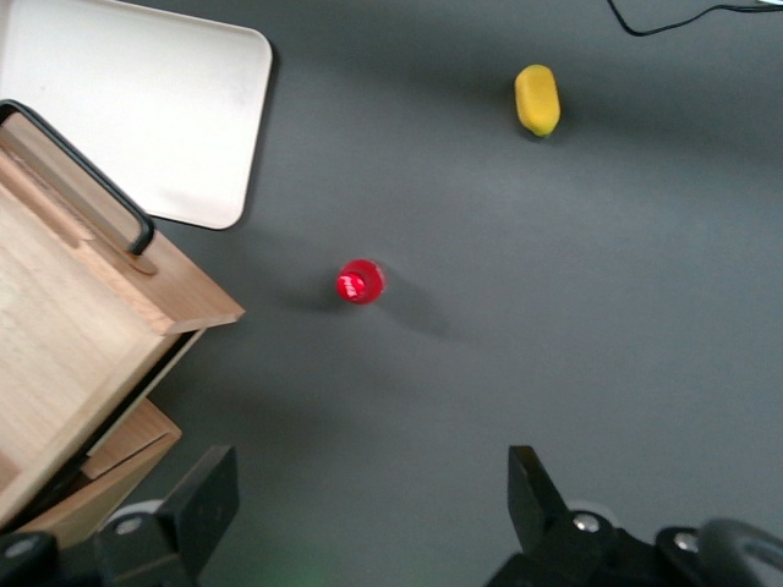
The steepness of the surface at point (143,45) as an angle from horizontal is 0 degrees.
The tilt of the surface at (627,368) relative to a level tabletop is 0 degrees.
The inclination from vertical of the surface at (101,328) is 87 degrees.
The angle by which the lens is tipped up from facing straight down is 5 degrees.
